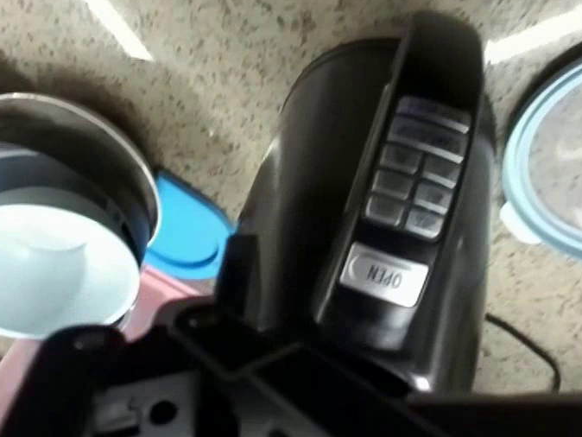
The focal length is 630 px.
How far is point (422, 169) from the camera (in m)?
0.23
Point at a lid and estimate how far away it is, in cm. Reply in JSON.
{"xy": [190, 240], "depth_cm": 58.0}
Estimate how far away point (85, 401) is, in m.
0.09
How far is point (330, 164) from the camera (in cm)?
30.6
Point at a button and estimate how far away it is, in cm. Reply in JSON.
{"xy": [382, 275], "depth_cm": 23.7}
